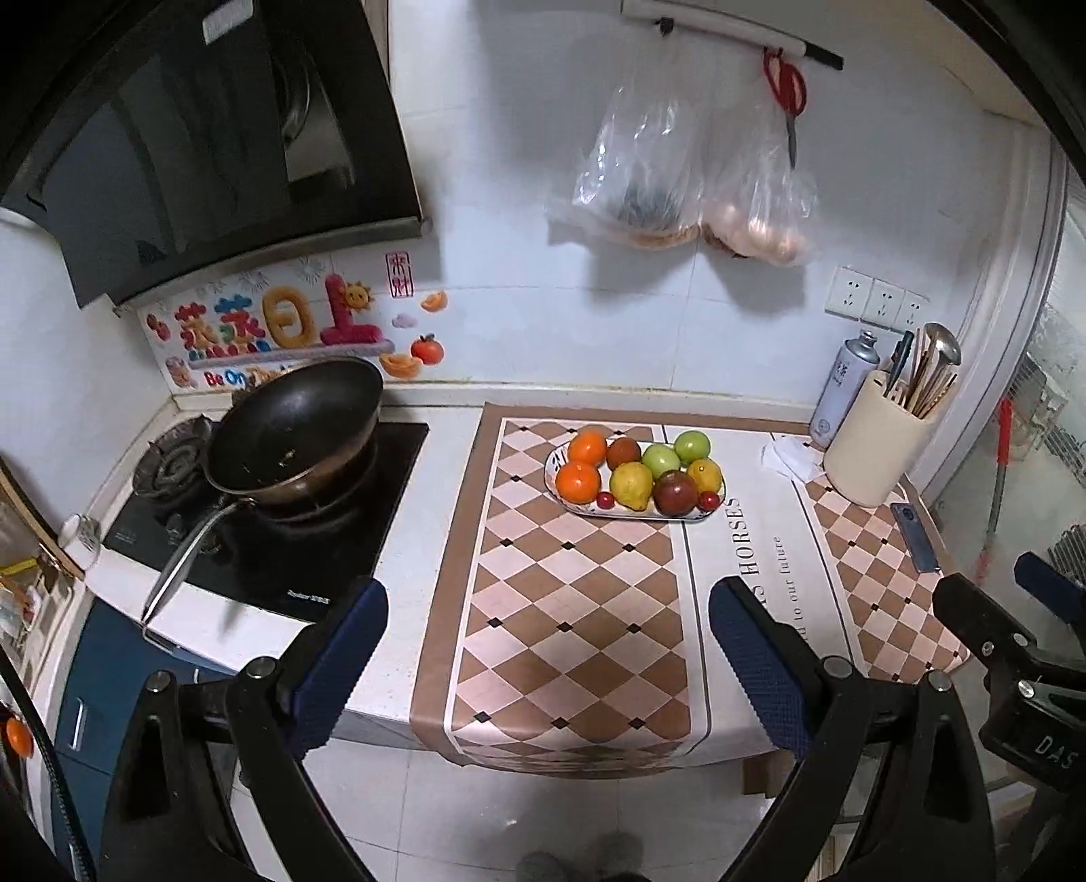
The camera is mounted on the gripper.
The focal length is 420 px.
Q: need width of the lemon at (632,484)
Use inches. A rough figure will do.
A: 2
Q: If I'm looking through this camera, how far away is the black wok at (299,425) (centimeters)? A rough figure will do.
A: 62
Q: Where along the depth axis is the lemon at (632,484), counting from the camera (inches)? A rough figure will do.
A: 22
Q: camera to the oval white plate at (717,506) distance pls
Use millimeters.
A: 552
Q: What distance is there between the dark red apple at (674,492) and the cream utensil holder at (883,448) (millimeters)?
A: 380
